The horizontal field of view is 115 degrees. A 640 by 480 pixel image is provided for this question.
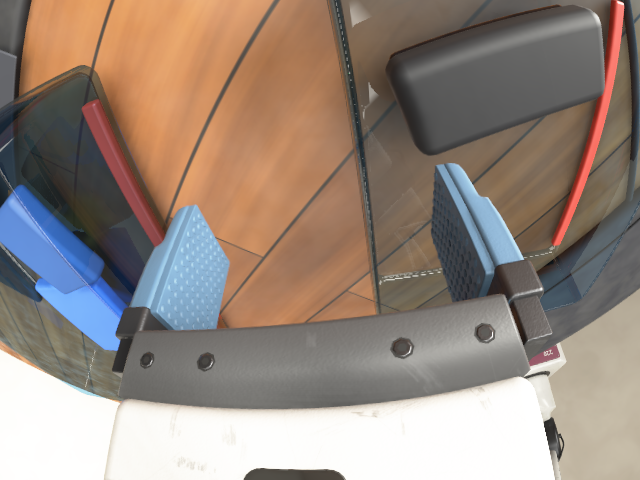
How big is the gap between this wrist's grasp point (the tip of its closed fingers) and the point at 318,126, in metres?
0.064

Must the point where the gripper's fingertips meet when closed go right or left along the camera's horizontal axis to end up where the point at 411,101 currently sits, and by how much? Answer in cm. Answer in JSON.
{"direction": "right", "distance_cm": 3.7}

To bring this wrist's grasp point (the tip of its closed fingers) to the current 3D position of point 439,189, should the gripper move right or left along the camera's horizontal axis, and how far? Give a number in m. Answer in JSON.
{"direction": "right", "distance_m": 0.044}

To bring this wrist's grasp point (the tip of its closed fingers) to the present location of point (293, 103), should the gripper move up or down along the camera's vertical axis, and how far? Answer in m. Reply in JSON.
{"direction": "up", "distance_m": 0.063}

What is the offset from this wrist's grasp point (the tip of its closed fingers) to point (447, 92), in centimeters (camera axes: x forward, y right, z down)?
(-2.1, 5.1, -4.9)

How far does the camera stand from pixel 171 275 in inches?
3.91

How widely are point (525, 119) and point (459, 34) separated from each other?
0.158ft

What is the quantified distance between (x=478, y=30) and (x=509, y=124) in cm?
4.4

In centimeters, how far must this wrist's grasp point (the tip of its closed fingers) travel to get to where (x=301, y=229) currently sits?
9.3

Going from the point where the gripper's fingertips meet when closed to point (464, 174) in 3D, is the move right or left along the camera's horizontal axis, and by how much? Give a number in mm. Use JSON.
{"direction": "right", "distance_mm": 52}

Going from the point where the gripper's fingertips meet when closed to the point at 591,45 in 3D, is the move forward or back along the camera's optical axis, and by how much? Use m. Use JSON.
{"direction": "back", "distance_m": 0.047}

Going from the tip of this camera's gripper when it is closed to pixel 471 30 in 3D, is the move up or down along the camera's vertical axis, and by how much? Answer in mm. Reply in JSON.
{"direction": "up", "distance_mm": 78}

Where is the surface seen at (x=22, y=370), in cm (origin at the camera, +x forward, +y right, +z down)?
(140.1, -208.8, 91.6)

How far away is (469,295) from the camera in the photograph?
0.091 metres

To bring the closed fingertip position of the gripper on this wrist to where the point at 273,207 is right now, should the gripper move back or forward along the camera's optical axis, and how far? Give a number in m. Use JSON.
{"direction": "forward", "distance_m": 0.077}

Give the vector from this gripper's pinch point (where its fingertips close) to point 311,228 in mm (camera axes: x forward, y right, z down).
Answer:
(92, -6, 1)

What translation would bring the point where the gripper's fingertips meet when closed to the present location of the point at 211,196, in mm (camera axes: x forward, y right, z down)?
(69, -71, -20)

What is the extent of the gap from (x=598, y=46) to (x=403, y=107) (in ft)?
0.331

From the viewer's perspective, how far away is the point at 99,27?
113mm

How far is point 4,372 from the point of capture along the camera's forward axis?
4.238ft
